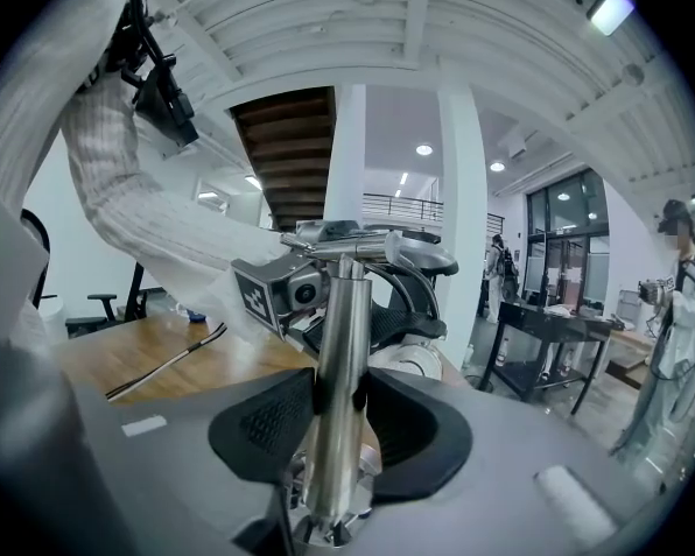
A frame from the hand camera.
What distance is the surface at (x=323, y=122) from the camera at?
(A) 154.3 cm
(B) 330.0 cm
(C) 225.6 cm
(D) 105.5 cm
A
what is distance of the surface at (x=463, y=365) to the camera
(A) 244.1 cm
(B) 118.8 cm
B
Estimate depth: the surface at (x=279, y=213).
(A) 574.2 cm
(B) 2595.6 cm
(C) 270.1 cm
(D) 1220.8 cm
C
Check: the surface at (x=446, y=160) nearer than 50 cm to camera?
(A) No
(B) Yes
A
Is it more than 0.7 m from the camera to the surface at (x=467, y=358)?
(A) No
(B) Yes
B
